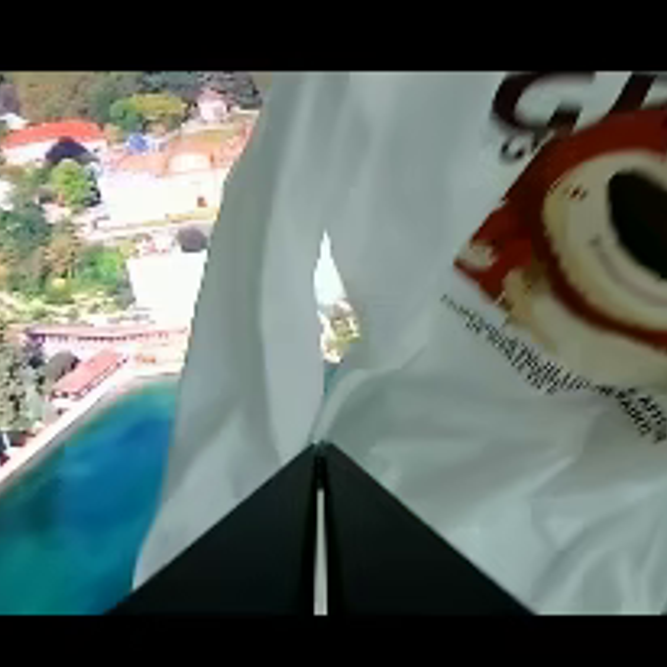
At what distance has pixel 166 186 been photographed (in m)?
0.595

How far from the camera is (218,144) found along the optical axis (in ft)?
2.015

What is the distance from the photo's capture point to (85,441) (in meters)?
0.525

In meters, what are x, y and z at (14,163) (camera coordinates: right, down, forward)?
(-0.238, -0.127, 0.574)

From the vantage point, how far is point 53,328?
544mm

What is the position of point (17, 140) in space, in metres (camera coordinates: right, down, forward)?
(-0.238, -0.145, 0.580)

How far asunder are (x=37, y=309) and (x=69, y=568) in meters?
0.182

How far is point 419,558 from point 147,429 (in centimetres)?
43.8

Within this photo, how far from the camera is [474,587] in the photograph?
118mm

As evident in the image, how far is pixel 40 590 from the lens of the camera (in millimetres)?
490

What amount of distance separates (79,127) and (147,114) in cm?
5.3

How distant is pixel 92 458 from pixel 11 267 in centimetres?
15.1

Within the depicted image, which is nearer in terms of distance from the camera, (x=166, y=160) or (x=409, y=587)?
(x=409, y=587)

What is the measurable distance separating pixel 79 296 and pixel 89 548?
17.8cm

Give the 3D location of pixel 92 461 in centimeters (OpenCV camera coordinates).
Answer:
(-16.5, 8.7, 52.3)

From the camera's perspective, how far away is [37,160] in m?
0.579

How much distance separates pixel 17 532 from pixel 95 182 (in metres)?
0.260

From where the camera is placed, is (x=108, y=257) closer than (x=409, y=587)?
No

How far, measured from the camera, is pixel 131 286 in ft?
1.853

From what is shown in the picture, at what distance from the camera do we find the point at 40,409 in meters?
0.525
